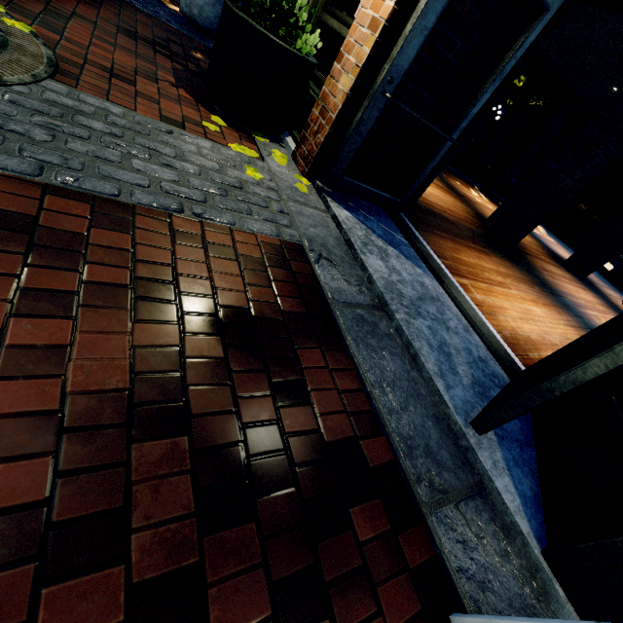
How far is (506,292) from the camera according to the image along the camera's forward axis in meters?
4.23

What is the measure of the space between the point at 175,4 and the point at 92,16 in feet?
13.0

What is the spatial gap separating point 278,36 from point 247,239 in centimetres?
239

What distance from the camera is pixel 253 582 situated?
3.18ft

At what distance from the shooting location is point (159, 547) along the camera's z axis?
91 cm

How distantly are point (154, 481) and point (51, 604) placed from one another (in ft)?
1.07

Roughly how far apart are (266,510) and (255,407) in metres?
0.39

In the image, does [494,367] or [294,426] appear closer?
[294,426]

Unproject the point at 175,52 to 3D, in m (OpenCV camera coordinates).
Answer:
(-1.82, -3.47, 4.17)

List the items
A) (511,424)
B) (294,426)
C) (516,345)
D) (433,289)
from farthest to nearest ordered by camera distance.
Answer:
(516,345), (433,289), (511,424), (294,426)

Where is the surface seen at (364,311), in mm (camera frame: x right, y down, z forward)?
(384, -4, 2252)

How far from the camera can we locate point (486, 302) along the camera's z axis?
3562mm

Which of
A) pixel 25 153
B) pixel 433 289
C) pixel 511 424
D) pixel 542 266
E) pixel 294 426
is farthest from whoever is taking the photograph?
pixel 542 266

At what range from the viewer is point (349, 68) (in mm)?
2832

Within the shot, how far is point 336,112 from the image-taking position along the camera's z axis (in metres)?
2.95

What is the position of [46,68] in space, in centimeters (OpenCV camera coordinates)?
(-191, -175, 224)

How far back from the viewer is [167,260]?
1.66 m

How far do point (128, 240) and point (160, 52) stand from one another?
373cm

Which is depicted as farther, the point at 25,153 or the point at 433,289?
the point at 433,289

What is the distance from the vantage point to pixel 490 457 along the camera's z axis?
178 centimetres

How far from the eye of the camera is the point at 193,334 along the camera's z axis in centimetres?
145

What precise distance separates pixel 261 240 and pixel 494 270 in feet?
13.0

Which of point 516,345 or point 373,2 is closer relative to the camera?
point 373,2
